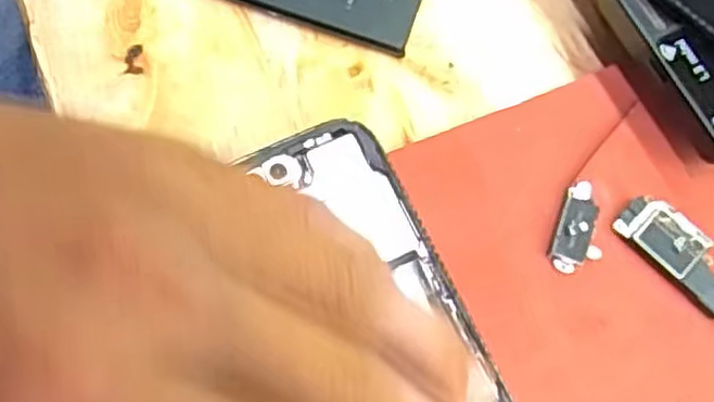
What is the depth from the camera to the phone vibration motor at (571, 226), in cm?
22.3
